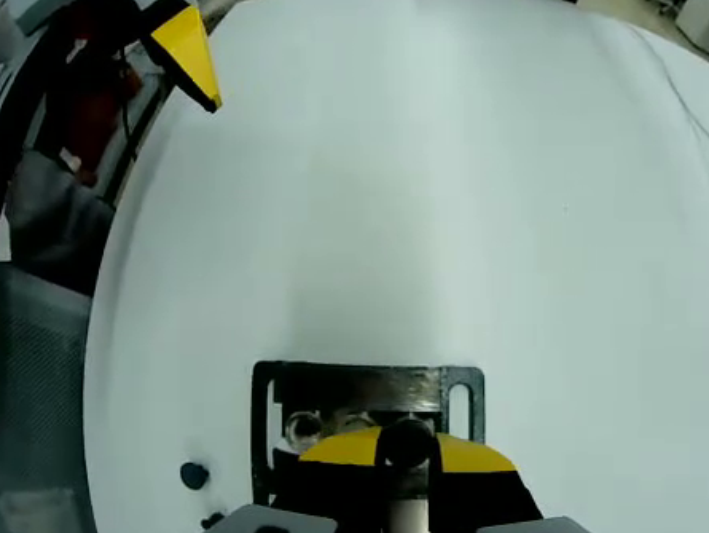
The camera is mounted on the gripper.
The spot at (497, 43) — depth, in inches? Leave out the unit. 11.0
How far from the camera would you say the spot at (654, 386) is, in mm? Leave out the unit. 153
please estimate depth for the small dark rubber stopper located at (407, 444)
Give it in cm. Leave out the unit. 10.8
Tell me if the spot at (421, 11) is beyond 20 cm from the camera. Yes
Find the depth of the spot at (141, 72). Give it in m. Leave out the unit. 1.270
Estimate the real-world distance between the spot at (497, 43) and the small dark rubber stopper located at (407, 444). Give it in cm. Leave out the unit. 36.9
